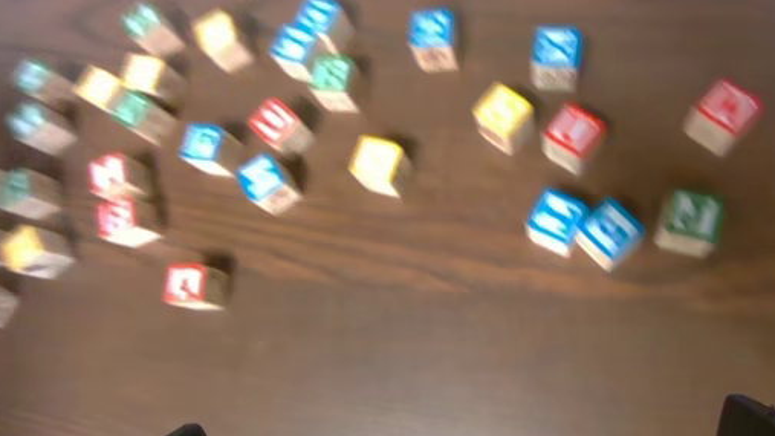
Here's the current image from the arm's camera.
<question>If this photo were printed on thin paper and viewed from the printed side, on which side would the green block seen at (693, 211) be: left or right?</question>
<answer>right</answer>
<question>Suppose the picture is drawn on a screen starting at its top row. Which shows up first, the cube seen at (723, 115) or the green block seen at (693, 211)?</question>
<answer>the cube</answer>
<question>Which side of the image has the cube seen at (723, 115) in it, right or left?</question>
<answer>right</answer>
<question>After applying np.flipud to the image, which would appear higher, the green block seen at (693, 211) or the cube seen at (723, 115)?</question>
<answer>the green block</answer>
